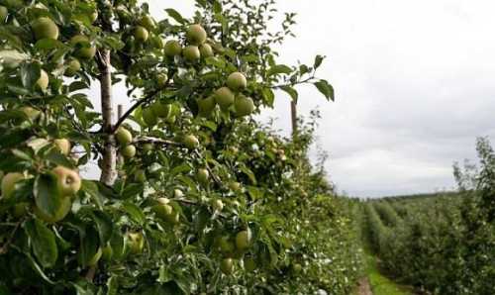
Is it the case that the point at (231, 248) lies farther from the camera than the point at (49, 153)?
1. No 2. Yes
2.
Could you estimate how far the green leaf located at (42, 243) is from the camera?
1. 2.9 m 2. 1.5 m
2.
How far is the unripe apple located at (58, 212) from where the picture was taken?
1. 0.9 m 2. 1.5 m
2.
